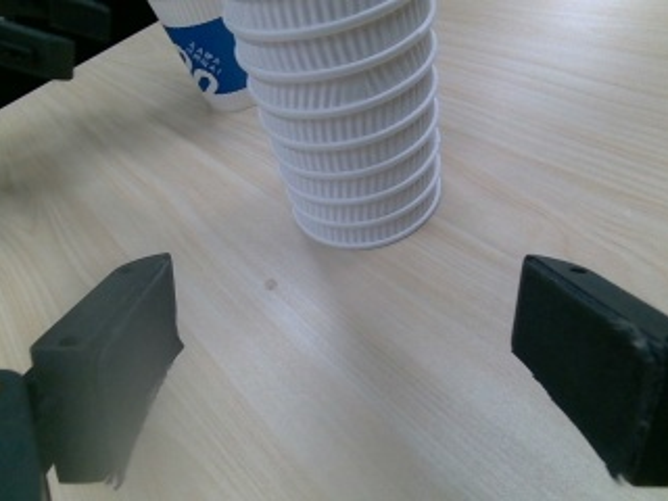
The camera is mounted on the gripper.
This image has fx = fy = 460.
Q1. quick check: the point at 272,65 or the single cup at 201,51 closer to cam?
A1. the point at 272,65

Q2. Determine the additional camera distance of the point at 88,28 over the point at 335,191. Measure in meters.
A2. 0.114 metres

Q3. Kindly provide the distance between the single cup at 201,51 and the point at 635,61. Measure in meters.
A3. 0.265 metres

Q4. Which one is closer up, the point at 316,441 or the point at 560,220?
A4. the point at 316,441

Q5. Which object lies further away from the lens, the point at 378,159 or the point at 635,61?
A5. the point at 635,61

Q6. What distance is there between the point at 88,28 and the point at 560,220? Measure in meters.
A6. 0.328 metres

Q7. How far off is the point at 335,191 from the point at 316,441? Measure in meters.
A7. 0.100 metres

